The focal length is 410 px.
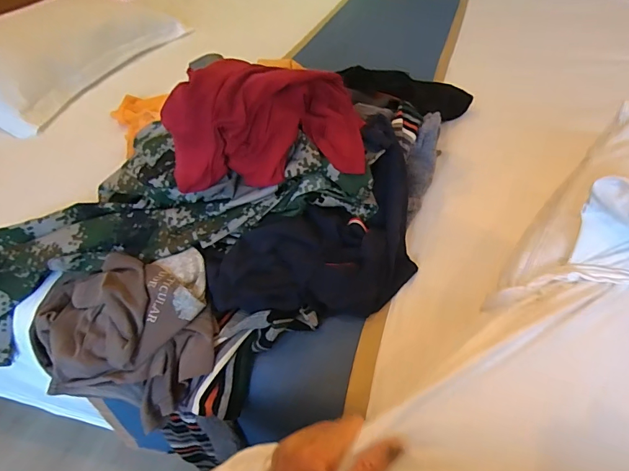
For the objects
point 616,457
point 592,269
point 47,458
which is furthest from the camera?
point 47,458

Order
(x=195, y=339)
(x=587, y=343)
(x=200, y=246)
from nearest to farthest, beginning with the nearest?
(x=587, y=343)
(x=195, y=339)
(x=200, y=246)

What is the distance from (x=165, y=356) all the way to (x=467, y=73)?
39.42 inches

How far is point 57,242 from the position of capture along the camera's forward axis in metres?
0.638

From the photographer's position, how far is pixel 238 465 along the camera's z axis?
1.205 ft

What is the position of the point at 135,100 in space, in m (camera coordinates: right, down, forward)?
(-0.455, -0.345, 1.108)

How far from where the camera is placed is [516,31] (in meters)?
1.259

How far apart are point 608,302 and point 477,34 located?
120.3 centimetres

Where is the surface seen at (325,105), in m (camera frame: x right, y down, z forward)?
(0.020, -0.191, 0.611)

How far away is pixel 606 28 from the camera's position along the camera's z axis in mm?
1219

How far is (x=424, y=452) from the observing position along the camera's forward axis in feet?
0.928

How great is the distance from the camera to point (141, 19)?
132.2cm

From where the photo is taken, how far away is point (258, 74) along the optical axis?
0.586m

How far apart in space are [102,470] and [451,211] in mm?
1026

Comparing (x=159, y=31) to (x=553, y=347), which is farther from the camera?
(x=159, y=31)

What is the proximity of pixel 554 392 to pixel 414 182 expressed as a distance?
49.3cm

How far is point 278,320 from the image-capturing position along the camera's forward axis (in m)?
0.542

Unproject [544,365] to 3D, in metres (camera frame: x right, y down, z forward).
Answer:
(0.174, 0.098, 0.287)

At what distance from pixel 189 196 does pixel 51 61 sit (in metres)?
0.725

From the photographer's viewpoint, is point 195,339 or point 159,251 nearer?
point 195,339

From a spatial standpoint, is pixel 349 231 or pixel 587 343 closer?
pixel 587 343

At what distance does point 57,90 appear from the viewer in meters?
1.140

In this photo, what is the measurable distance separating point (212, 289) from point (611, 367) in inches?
18.09
